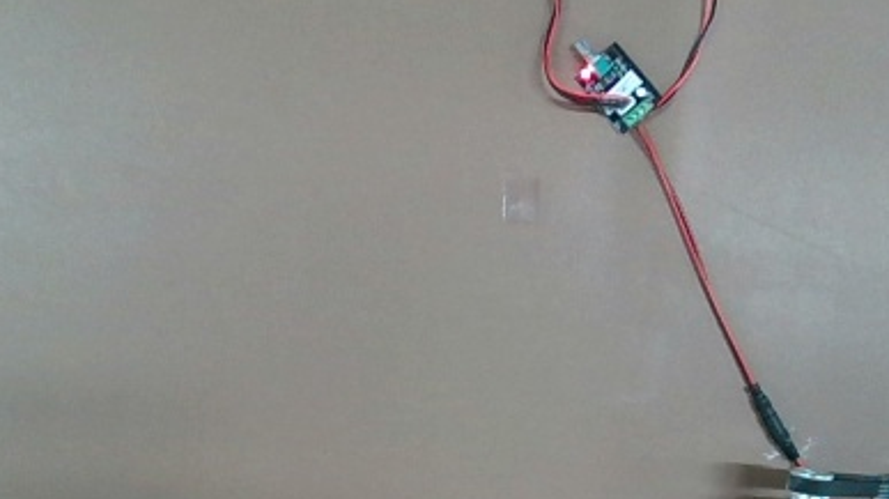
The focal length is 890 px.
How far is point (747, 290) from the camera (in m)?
0.604
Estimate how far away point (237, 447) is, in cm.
59.7
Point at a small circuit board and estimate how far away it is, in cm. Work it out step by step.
Position in the image: (609, 74)
Edge pixels: (580, 42), (644, 118)
Size in the image = sqrt((644 - 580)^2 + (118 - 42)^2) = 99 px
True size ≈ 6.5 cm
Depth = focal length * true size / size in the image = 890 * 6.5 / 99 = 58.4 cm
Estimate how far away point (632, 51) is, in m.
0.583
